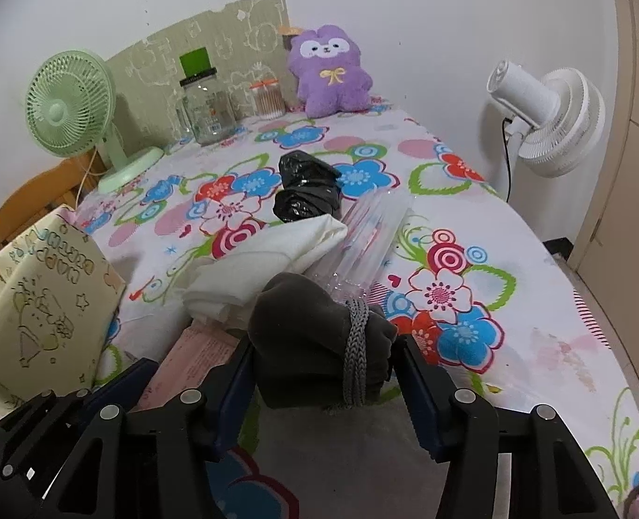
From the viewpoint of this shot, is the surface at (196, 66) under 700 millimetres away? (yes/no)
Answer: Yes
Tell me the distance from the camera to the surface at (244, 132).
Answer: 488 millimetres
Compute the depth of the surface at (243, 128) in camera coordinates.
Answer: 516 millimetres
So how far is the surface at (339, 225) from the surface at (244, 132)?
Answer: 414 millimetres
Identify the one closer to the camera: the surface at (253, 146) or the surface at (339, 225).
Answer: The surface at (339, 225)
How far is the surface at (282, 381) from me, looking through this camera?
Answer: 100 millimetres
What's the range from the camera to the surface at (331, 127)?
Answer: 413 millimetres
